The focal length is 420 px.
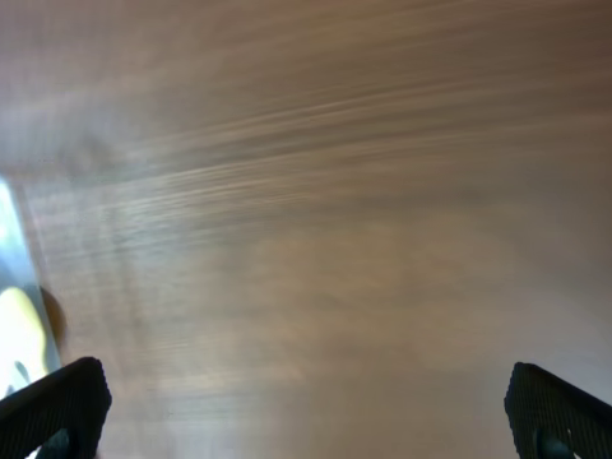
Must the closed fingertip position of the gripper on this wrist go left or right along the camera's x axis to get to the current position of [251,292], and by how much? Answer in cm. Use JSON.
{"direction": "left", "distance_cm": 3.5}

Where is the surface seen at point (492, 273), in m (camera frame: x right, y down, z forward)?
(0.113, 0.026, 0.249)

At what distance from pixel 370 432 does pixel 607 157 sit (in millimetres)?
222

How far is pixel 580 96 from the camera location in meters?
0.228

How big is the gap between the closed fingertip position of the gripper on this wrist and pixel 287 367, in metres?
0.190

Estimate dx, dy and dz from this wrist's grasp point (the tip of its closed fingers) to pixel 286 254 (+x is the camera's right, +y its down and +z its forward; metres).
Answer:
(-0.012, -0.019, 0.168)

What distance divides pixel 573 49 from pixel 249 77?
182 mm

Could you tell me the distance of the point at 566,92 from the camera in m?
0.228

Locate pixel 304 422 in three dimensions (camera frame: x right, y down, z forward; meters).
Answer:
(-0.001, 0.131, 0.280)

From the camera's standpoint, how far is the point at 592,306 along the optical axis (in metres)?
0.245

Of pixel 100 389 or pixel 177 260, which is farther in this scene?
pixel 177 260

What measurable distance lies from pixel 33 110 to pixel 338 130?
0.199 m

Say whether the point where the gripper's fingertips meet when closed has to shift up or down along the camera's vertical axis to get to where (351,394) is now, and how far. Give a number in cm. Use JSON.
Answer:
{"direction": "down", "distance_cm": 7.4}

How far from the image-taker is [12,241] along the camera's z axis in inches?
11.21

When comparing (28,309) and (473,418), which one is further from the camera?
(28,309)

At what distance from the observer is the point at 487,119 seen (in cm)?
23.5

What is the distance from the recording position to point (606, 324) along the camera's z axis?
0.246m

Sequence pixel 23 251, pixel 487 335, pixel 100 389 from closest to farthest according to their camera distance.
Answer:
pixel 100 389 < pixel 487 335 < pixel 23 251

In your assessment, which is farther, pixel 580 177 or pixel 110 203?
pixel 110 203

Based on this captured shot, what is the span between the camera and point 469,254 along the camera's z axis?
249mm

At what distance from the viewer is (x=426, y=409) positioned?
0.268 meters

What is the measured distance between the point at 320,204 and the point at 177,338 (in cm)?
13.4

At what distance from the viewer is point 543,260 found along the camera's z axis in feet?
0.802

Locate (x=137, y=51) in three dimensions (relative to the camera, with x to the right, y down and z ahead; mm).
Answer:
(-104, -110, 253)

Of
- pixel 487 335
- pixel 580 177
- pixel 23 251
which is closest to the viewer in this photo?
pixel 580 177

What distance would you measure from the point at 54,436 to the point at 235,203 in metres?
0.192
